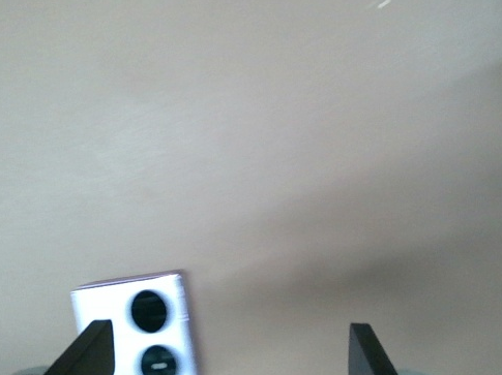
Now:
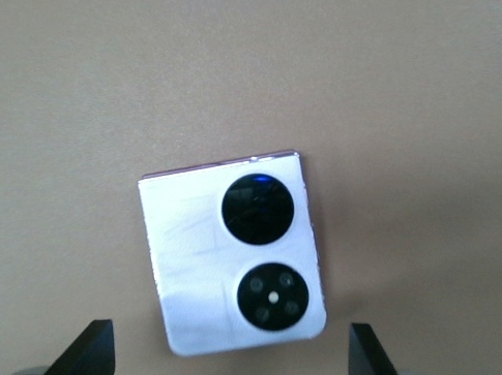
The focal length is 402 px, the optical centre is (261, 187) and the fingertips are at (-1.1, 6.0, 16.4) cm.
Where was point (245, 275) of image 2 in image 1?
[144, 351]
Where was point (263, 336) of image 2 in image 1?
out of view
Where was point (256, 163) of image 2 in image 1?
[152, 281]
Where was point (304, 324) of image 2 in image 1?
out of view
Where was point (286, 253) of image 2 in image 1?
[168, 340]
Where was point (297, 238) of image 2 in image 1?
[176, 329]
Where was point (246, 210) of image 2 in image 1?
[142, 313]
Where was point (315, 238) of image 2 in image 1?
[190, 328]
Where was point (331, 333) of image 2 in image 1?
out of view
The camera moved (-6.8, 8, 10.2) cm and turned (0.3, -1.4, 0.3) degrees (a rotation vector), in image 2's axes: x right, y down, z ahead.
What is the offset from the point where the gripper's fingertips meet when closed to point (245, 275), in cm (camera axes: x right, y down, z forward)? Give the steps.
In image 1: (144, 351)
Lens distortion: small
With the camera's turn undone = (144, 351) rotated by (-0.3, 1.4, -0.3) degrees = (155, 353)
Shift in x = 155 − 245 = -90 px
Pixels from centre = 155 − 261 = -106 px
Depth = (focal length × move right − pixels from centre × move ahead) ÷ shift = (402 × (-6.8) − (-106) × 10.2) ÷ (-90) = (-2733.6 − (-1081.2)) ÷ (-90) = -1652.4 ÷ (-90) = 18.4 cm
Right of the camera = (x − centre x) × depth ÷ focal length = (245 − 261) × 18.4 ÷ 402 = -0.7 cm
Down from the camera = (y − centre y) × depth ÷ focal length = (275 − 187) × 18.4 ÷ 402 = 4.0 cm
Offset = (right, down, depth) − fingertips = (-0.7, 4.0, 18.4) − (-1.1, 6.0, 16.4) = (0.4, -2.0, 2.0) cm
Between the fingers? no
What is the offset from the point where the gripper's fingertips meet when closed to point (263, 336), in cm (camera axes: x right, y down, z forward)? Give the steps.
In image 1: out of view, so can't triangulate
Depth ≈ 17.9 cm
Right of the camera = (x − centre x) × depth ÷ focal length = (263 − 261) × 17.9 ÷ 402 = 0.1 cm
Down from the camera = (y − centre y) × depth ÷ focal length = (336 − 187) × 17.9 ÷ 402 = 6.6 cm
Offset = (right, down, depth) − fingertips = (0.1, 6.6, 17.9) − (-1.1, 6.0, 16.4) = (1.2, 0.6, 1.5) cm
Between the fingers? maybe
